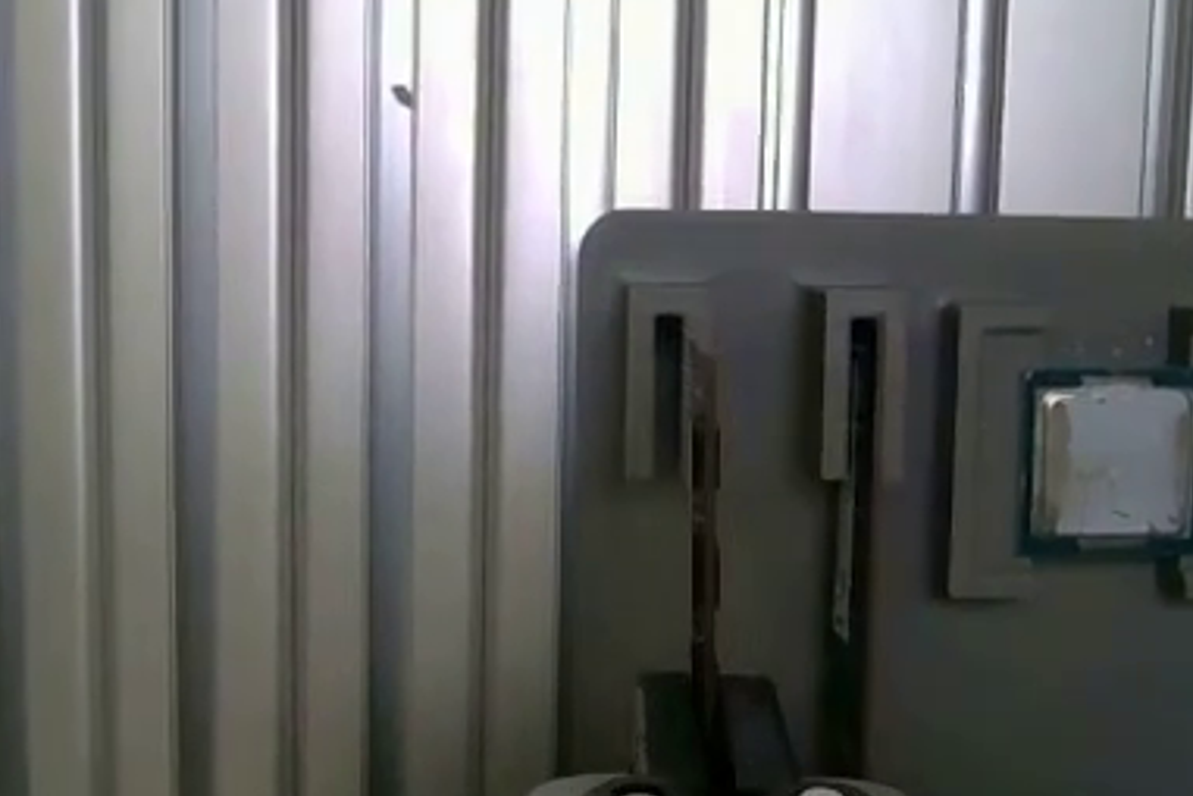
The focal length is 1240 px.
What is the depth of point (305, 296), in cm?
25.1
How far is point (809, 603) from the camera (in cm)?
25.1
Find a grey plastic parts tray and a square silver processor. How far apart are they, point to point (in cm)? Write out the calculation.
Grey plastic parts tray: pixel (1178, 697), depth ≈ 25.5 cm
Square silver processor: pixel (1116, 437), depth ≈ 23.8 cm
Gap in the image plane ≈ 5.8 cm
Depth gap = 25.5 - 23.8 = 1.7 cm
Distance = √(gap in the image plane² + depth gap²) = √(5.8² + 1.7²) = 6.0 cm
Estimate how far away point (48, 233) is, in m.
0.25
